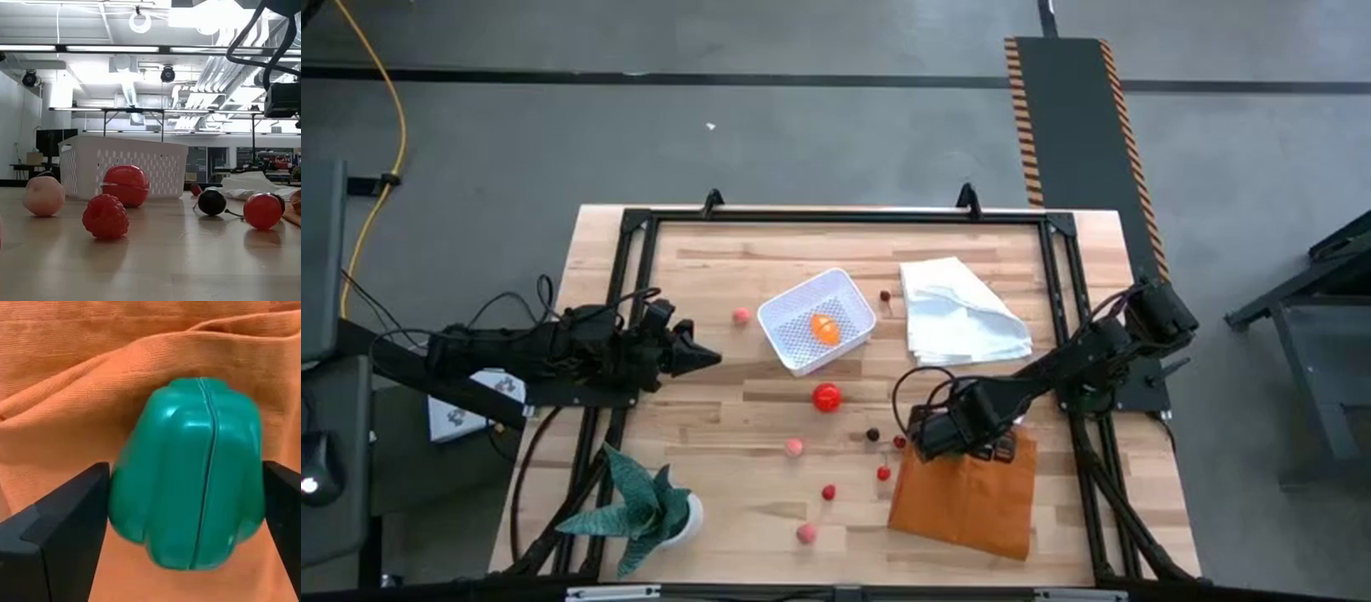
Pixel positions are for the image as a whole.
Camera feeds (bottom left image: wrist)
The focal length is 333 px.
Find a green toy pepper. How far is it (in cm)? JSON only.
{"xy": [189, 474], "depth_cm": 8.4}
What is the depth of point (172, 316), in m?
0.104
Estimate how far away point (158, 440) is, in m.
0.085
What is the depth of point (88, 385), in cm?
10.3
